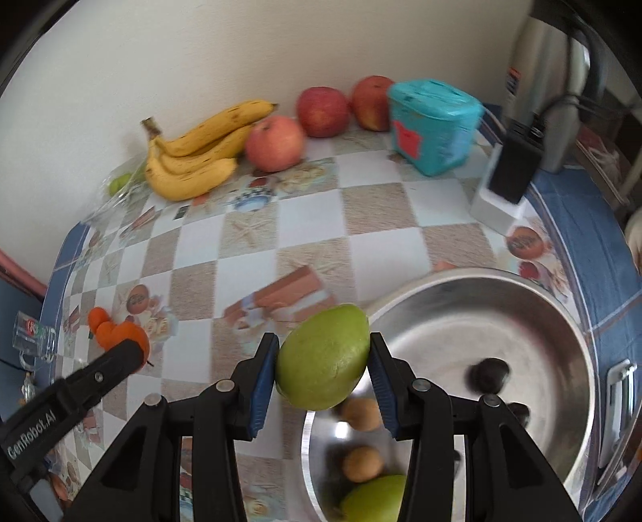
The spot at (420, 222) — depth (inches)?
8.1
How far does the spot at (411, 365) lie from the point of view of this shot (inches)?
6.2
What's farther from the viewpoint: the spot at (443, 342) or the spot at (271, 200)?
spot at (271, 200)
is the spot at (506, 320) further away than 14 inches from cam
Yes or no?
No.
Camera-to-spot at (301, 185) range (inches)?
10.0
